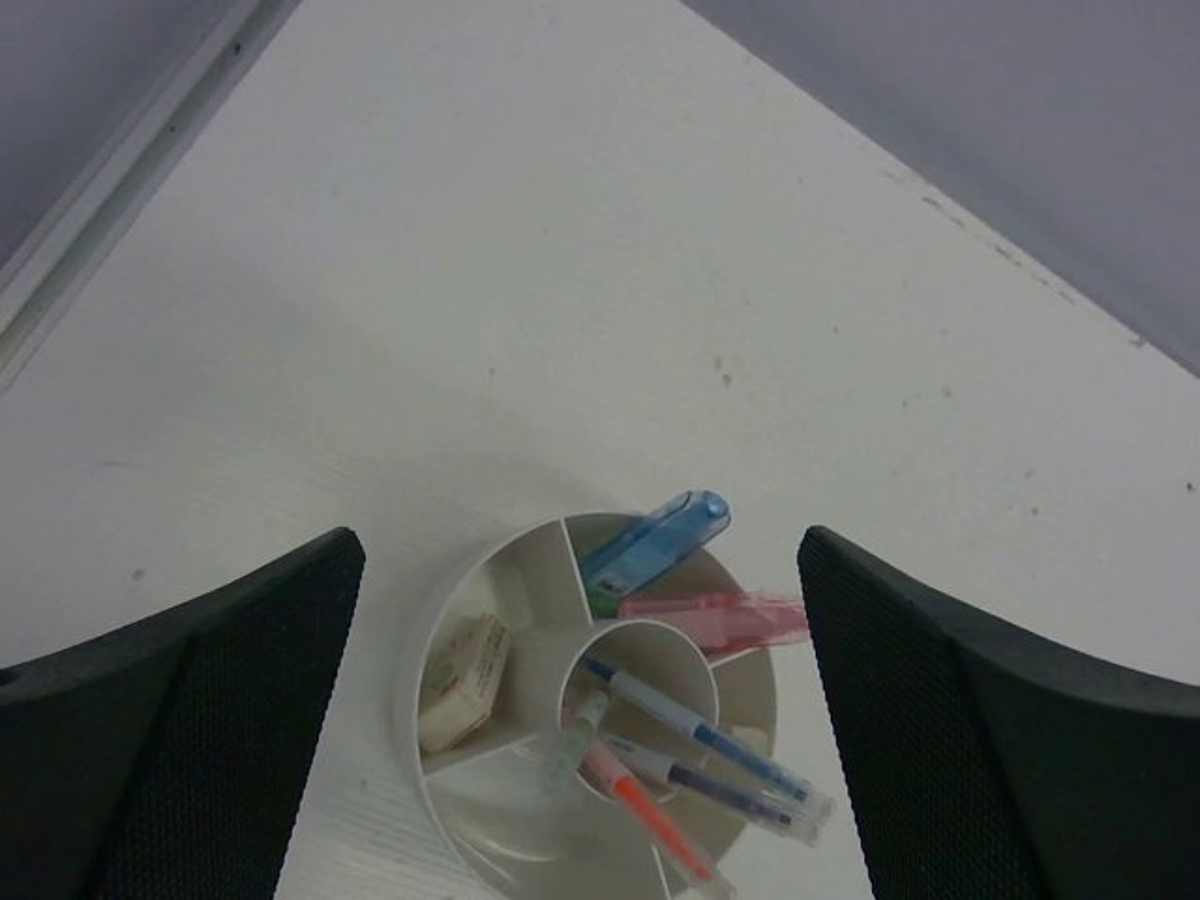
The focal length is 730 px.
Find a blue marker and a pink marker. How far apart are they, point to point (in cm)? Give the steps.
Blue marker: at (659, 540), depth ≈ 28.9 cm
Pink marker: at (717, 614), depth ≈ 30.3 cm
Difference in the image plane ≈ 4.1 cm
Depth difference = 30.3 − 28.9 = 1.4 cm
Distance = √(difference in the image plane² + depth difference²) = √(4.1² + 1.4²) = 4.3 cm
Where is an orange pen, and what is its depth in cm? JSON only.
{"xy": [645, 816], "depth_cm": 23.4}
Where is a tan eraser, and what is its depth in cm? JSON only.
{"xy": [464, 672], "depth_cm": 26.9}
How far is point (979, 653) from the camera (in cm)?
8.0
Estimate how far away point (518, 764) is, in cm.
33.3
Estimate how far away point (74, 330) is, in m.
0.315
